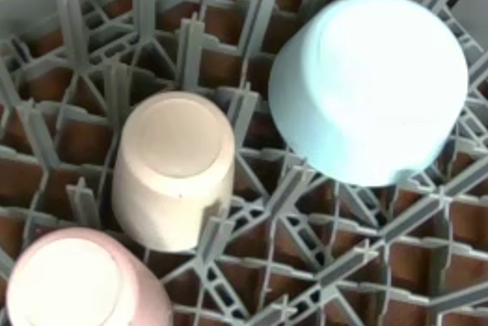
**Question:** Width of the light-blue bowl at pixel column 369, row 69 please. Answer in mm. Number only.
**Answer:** 111

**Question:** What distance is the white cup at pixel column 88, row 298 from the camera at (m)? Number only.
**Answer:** 0.253

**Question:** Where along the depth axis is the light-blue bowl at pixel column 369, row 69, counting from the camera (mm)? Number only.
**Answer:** 337

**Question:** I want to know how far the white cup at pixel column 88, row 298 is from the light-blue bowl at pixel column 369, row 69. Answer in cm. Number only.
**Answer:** 20.1

